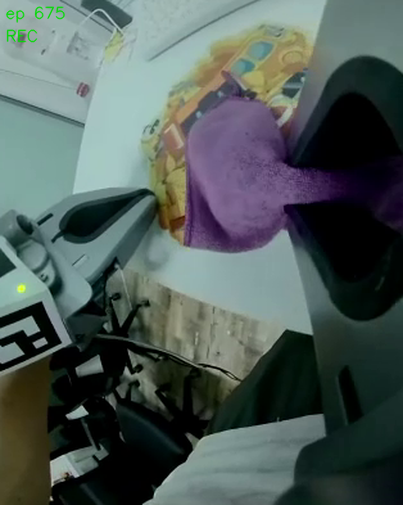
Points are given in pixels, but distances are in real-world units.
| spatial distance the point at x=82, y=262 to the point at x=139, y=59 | 12.7 in |
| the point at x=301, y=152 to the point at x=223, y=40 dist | 6.9 in |
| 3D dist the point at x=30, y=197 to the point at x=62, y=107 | 30.0 in |
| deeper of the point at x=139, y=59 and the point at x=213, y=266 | the point at x=139, y=59 |
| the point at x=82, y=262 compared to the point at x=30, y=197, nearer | the point at x=82, y=262 |
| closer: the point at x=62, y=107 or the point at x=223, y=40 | the point at x=223, y=40 |
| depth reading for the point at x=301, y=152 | 3.0 in |
